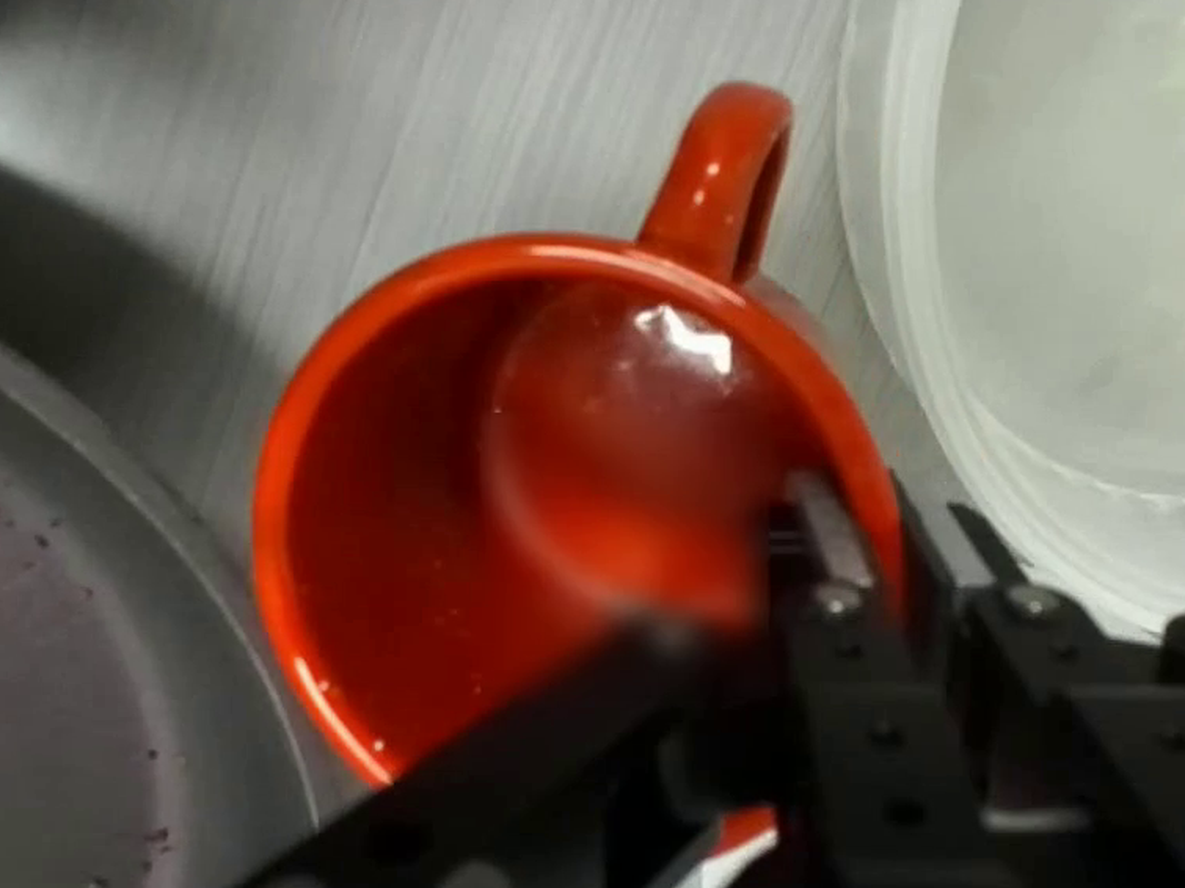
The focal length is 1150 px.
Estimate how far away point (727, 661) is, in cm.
11.8
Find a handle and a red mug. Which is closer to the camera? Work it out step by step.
Handle: at (703, 228), depth ≈ 15.7 cm
Red mug: at (564, 400), depth ≈ 20.6 cm
Compare the depths: 15.7 < 20.6
Closer to the camera: handle
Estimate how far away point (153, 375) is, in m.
0.24
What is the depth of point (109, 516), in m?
0.23
